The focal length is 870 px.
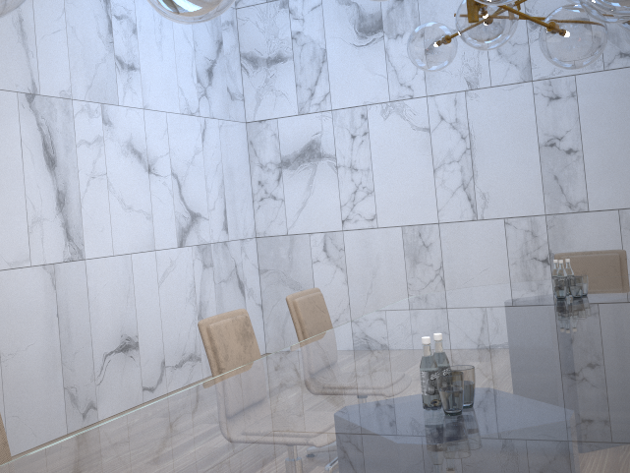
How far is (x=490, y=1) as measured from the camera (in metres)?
2.84

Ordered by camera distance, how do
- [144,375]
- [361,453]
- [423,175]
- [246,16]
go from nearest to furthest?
[361,453], [144,375], [423,175], [246,16]

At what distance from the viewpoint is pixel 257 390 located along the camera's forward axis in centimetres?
312

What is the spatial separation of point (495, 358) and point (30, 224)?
385 centimetres

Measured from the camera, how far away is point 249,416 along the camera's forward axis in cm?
273

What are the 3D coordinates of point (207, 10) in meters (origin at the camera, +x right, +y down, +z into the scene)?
(-0.27, -0.58, 2.20)

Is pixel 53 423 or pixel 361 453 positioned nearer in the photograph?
pixel 361 453

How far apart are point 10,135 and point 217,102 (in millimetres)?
3158

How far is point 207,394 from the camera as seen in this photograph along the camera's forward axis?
10.2 feet

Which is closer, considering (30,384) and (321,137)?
(30,384)

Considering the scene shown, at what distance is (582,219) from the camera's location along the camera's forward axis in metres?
8.15

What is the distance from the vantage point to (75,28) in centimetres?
670

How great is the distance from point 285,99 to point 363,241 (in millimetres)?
1712

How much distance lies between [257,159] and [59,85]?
3.19m

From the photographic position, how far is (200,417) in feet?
9.05

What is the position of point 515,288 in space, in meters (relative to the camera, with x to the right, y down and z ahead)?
(1.32, 0.34, 5.94)

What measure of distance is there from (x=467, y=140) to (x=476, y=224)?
82 cm

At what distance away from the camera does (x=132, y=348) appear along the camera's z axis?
7.15 meters

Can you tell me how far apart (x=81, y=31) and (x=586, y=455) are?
572cm

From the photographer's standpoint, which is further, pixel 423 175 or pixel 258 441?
pixel 423 175

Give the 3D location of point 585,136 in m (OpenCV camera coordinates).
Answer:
(2.44, -0.91, 8.09)

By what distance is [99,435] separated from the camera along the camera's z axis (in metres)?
2.62

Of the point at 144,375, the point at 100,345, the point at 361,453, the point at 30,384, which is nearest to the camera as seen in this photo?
the point at 361,453
